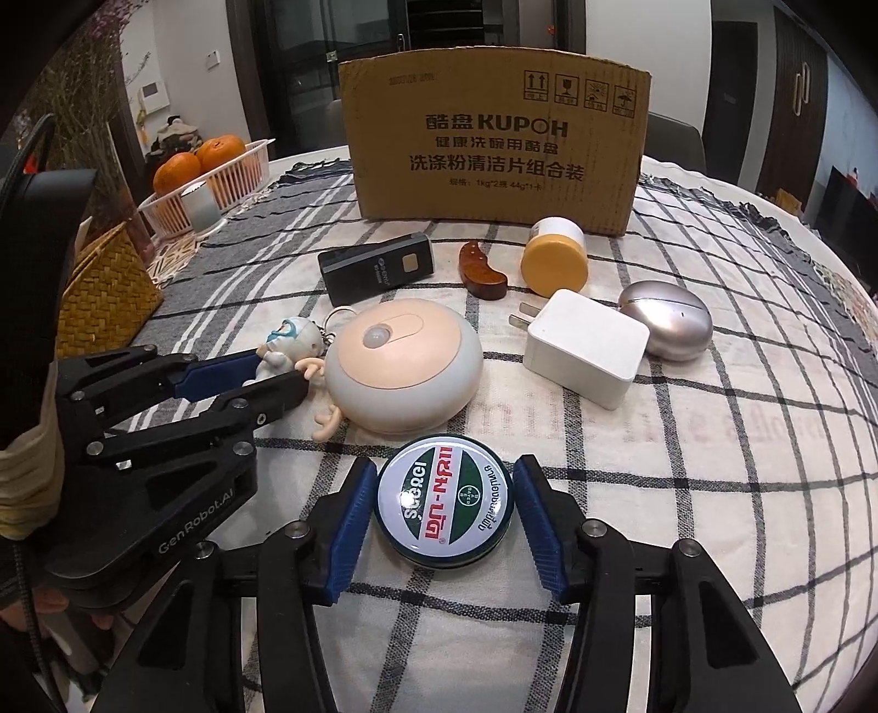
To help someone find the round peach-topped night light at (404,365), should I tell them to look right of the white charger at (585,346) in the image?
No
Would someone who claims the silver oval case at (667,321) lies right of the image centre be mistaken?
No
If the white charger at (585,346) were nudged slightly to the right from the camera's view, would the white charger at (585,346) and the round peach-topped night light at (404,365) end up further apart or closer together?
Further apart
Suppose the image is mirrored so that its top and bottom trade places. Is the silver oval case at (667,321) then on the right or left side?
Right
